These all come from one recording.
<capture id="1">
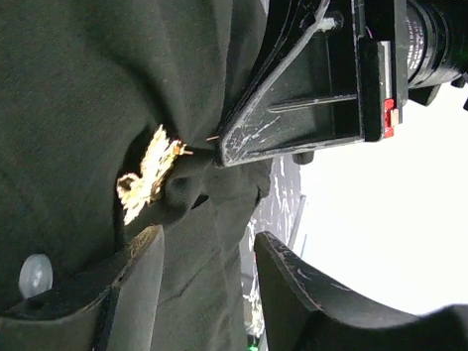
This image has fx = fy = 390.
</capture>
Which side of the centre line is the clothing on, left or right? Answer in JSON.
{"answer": "left"}
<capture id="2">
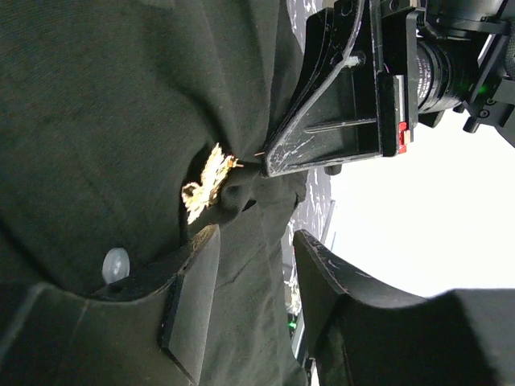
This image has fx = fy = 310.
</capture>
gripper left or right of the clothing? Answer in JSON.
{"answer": "right"}
